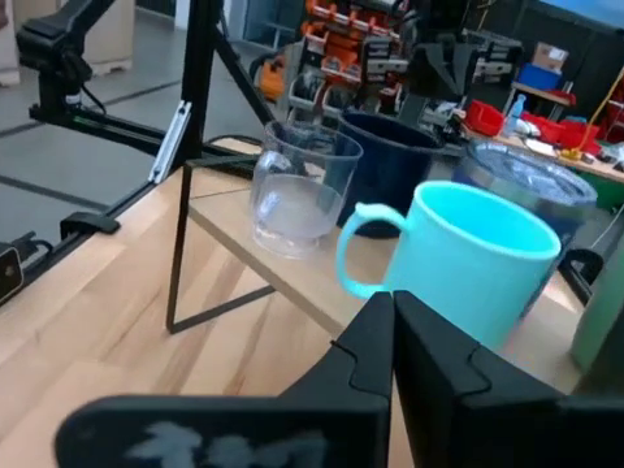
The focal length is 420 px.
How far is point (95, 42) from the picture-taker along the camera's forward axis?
12.507 ft

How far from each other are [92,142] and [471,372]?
3163 mm

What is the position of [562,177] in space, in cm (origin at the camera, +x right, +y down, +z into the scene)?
(18.9, -4.3, 30.1)

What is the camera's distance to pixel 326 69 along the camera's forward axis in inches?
90.70

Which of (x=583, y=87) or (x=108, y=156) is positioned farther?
(x=583, y=87)

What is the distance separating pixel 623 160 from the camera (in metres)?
2.524

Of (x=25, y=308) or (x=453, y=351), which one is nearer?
(x=453, y=351)

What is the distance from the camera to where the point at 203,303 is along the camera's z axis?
0.473m

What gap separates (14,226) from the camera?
187.8 centimetres

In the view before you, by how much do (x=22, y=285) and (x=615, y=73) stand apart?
540.0 centimetres

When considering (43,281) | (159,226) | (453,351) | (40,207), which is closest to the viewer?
(453,351)

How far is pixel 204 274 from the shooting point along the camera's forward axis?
0.517 metres

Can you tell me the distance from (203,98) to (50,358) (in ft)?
1.623

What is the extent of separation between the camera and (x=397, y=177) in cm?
34.1

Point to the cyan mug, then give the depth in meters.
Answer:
(477, 260), 0.201 meters

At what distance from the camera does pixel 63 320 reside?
0.411 m

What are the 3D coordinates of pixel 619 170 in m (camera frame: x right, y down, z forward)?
(1.909, -0.393, 2.434)

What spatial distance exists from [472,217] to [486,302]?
0.251 ft
